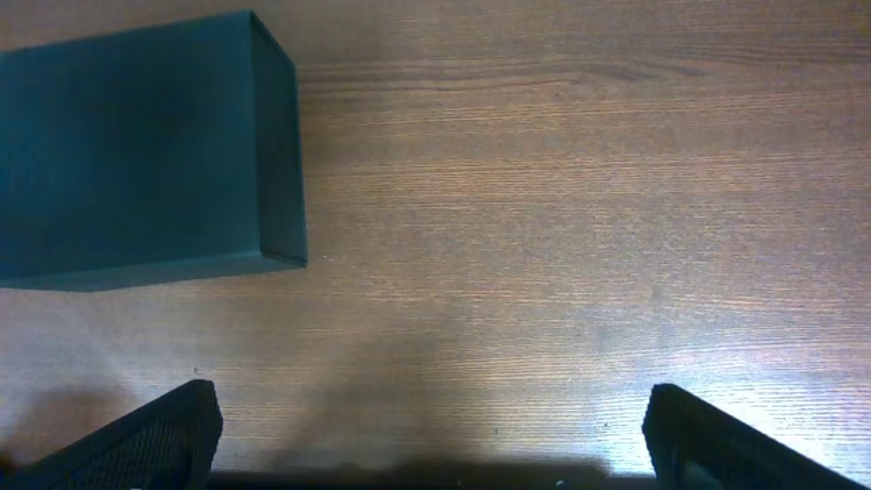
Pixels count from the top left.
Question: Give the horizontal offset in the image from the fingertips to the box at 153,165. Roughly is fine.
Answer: 20 centimeters to the left

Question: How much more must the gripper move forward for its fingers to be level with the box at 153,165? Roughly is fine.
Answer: 23 centimeters

